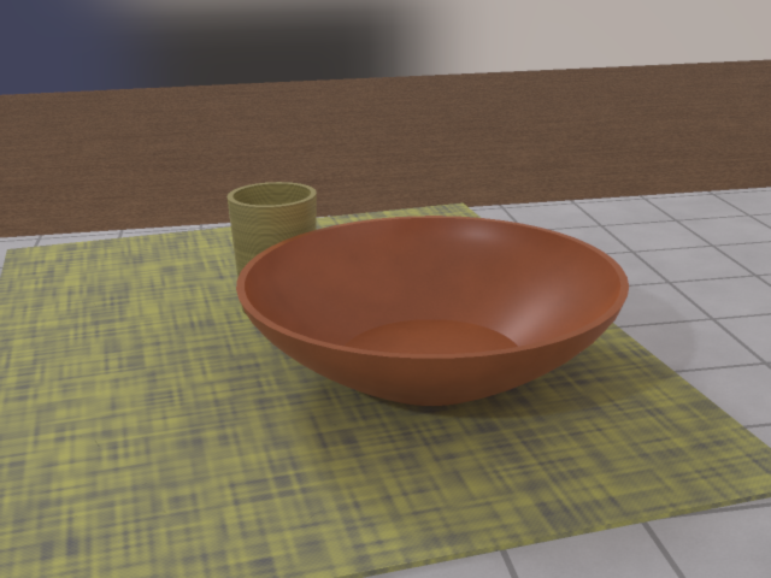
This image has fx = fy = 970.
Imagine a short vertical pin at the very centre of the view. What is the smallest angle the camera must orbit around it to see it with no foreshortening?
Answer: 22 deg
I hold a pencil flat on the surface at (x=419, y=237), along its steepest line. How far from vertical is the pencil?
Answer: 33 deg
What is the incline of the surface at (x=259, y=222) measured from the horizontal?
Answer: 88 deg
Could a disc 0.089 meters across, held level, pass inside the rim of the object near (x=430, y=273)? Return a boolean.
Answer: True
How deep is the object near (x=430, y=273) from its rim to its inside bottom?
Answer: 0.040 meters
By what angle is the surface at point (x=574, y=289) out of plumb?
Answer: 43 deg
